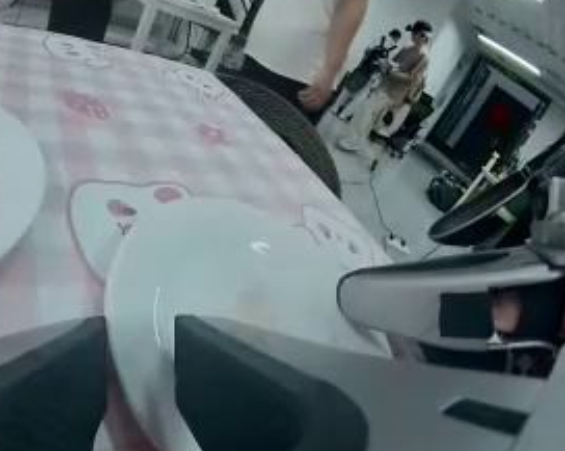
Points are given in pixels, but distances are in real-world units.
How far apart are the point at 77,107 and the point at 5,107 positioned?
0.190 feet

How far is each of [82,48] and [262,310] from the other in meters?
0.338

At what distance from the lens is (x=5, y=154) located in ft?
0.366

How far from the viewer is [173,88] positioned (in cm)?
32.0

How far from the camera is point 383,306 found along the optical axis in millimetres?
166

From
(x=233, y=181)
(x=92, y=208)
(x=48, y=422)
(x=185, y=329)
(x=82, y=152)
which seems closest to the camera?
(x=48, y=422)

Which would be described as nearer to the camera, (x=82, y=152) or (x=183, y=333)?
(x=183, y=333)

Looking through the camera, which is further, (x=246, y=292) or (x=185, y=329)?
(x=246, y=292)

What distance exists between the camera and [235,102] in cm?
39.4

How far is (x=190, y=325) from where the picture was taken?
0.323 feet

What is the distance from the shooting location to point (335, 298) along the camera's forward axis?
0.177 metres

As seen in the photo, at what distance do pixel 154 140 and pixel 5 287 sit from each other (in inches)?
6.37

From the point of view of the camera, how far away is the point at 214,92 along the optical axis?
0.384 meters

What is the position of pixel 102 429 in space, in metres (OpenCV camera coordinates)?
(-0.050, 0.070, 0.085)

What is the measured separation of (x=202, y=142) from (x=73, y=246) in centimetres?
16.5

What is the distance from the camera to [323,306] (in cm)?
17.4

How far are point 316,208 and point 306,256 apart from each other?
0.111 meters

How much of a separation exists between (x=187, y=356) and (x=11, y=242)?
0.259 feet

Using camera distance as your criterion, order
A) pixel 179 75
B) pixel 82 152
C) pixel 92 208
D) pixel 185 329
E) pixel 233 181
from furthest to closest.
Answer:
1. pixel 179 75
2. pixel 233 181
3. pixel 82 152
4. pixel 92 208
5. pixel 185 329

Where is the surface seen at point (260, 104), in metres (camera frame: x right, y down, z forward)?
(-0.048, -0.347, 0.900)

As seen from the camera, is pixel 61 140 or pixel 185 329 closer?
pixel 185 329

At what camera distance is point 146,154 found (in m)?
0.199

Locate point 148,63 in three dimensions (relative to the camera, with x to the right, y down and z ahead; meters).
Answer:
(-0.156, -0.206, 0.339)
